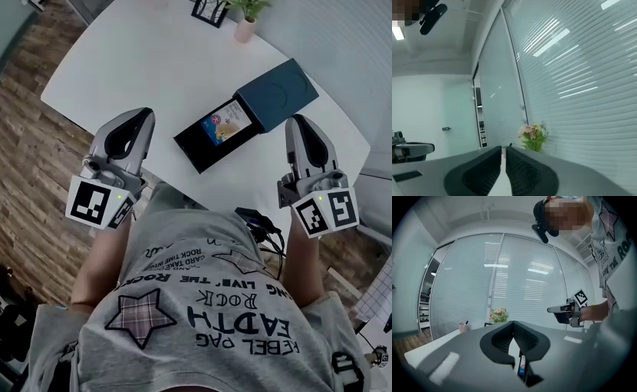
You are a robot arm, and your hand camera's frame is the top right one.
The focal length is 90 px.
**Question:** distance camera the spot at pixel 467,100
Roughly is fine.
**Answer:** 2.2m from the camera.

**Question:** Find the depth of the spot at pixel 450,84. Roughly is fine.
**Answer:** The spot at pixel 450,84 sits about 2.1m away.

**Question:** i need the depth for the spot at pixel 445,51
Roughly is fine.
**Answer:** The spot at pixel 445,51 sits about 2.2m away.

